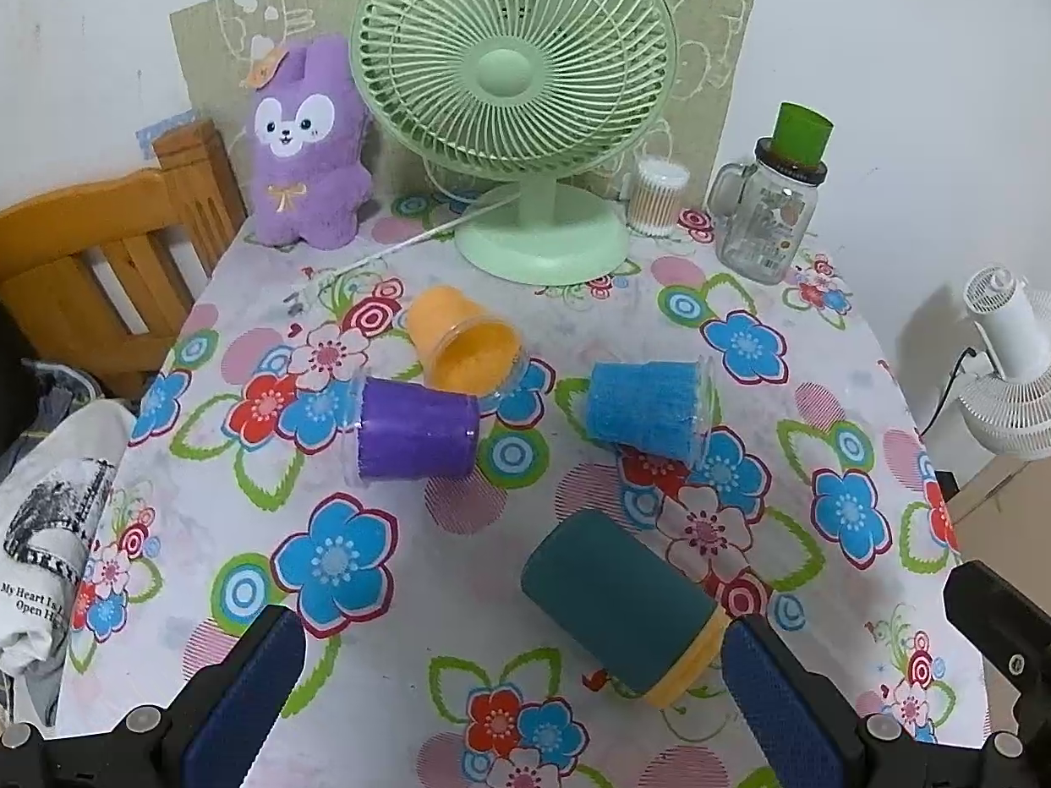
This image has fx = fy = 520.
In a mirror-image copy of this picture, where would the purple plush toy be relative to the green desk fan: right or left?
right

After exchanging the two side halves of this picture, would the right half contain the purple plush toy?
yes

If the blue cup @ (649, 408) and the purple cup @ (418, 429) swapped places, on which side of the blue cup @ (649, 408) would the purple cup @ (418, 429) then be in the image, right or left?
right

